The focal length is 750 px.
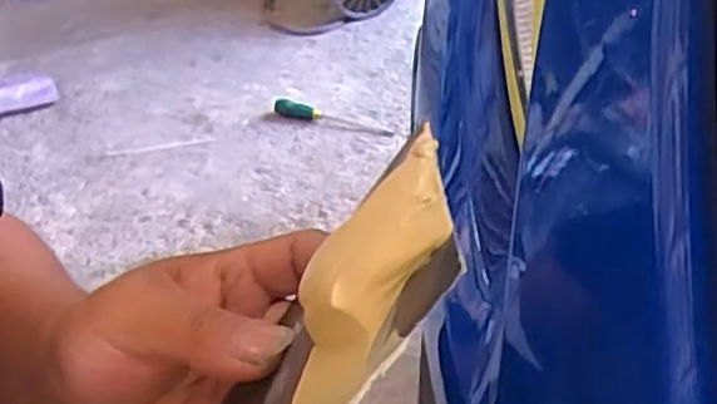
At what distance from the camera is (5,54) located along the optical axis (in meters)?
1.62

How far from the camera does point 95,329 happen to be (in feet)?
0.79

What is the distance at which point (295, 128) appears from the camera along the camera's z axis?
1.37 metres

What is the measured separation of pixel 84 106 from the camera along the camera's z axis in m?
1.42

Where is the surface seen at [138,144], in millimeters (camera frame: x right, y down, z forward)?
(-415, -108, 1413)

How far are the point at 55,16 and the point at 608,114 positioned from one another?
141.3cm

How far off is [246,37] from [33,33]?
499 mm

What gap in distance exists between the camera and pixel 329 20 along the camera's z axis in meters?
1.64

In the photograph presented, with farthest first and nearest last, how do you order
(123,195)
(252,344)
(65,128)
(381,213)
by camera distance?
1. (65,128)
2. (123,195)
3. (252,344)
4. (381,213)

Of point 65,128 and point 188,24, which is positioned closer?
point 65,128

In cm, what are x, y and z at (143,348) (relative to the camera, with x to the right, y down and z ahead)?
(-6.9, 4.7, 23.9)

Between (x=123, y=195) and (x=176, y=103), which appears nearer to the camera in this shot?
(x=123, y=195)

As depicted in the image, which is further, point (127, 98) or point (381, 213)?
point (127, 98)

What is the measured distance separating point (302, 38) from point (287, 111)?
25.8 cm

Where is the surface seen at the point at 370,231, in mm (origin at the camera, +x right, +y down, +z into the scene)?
(3, 8, 191)

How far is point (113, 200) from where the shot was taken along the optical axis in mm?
1226

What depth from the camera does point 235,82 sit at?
58.81 inches

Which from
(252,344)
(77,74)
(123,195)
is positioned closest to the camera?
(252,344)

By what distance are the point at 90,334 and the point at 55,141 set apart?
1214 millimetres

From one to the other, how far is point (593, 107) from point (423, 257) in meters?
0.61

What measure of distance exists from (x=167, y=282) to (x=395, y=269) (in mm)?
106

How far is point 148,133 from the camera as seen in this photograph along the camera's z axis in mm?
1439

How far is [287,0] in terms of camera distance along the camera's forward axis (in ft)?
5.62
